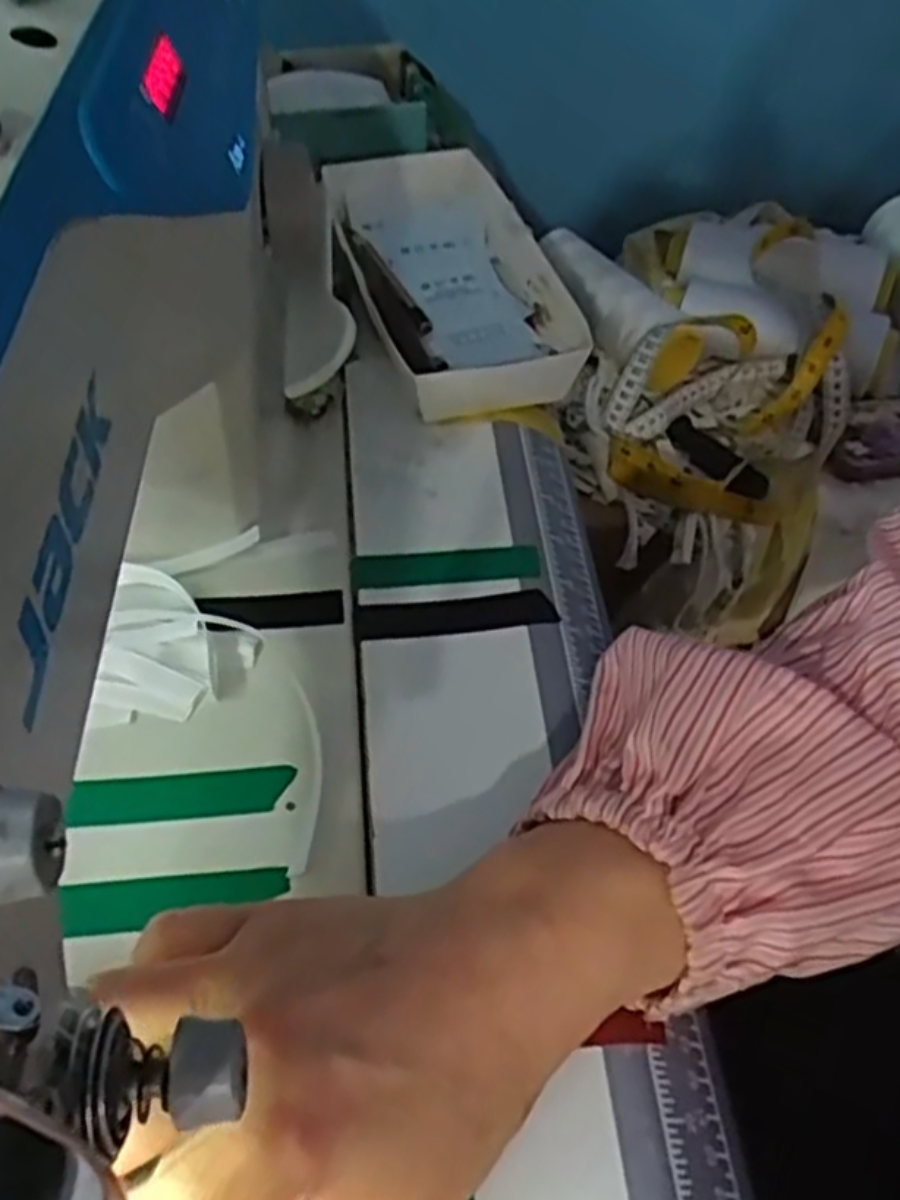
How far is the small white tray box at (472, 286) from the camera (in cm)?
49.5
